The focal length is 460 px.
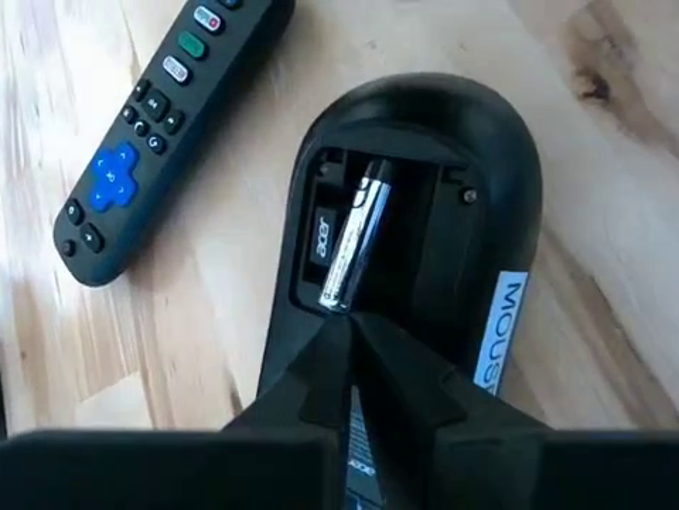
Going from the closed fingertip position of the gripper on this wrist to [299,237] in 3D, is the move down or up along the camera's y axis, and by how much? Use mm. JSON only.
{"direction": "up", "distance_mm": 23}

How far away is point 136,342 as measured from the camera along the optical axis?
0.578 feet

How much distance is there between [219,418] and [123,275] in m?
0.074

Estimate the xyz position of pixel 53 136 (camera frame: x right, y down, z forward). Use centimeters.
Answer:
(-14.1, -5.8, 21.6)

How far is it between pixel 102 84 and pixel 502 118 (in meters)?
0.185

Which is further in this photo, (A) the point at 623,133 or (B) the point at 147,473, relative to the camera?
(A) the point at 623,133

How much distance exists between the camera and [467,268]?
0.097 meters

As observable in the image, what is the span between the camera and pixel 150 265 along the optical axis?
17.8cm

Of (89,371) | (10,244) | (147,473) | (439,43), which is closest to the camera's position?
(147,473)

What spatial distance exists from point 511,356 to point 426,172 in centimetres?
5.4

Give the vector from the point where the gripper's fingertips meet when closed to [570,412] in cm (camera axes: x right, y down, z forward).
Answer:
(5.1, 1.9, 0.3)

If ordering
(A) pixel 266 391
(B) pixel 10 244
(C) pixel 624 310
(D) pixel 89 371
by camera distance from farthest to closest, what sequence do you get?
1. (B) pixel 10 244
2. (D) pixel 89 371
3. (C) pixel 624 310
4. (A) pixel 266 391

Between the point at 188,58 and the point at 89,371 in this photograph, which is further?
the point at 89,371

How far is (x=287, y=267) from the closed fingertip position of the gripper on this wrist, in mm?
24

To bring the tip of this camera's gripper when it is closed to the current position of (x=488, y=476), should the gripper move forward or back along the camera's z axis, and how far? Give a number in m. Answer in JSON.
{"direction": "back", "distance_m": 0.063}

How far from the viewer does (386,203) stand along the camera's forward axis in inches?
4.10

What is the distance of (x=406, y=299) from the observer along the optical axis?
0.103m

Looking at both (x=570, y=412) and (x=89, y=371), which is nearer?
(x=570, y=412)

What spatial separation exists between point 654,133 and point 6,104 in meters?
0.290

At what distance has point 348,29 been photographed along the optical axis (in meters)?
0.151

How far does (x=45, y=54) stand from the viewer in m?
0.226

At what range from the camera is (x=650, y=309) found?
108 millimetres

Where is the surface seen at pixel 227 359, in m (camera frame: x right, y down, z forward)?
(-0.039, 0.036, 0.157)

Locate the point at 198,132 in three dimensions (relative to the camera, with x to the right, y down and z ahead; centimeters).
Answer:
(-4.9, -4.3, 15.7)

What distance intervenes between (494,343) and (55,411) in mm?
189

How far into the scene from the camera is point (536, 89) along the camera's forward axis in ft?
0.406

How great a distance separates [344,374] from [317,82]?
11.3 cm
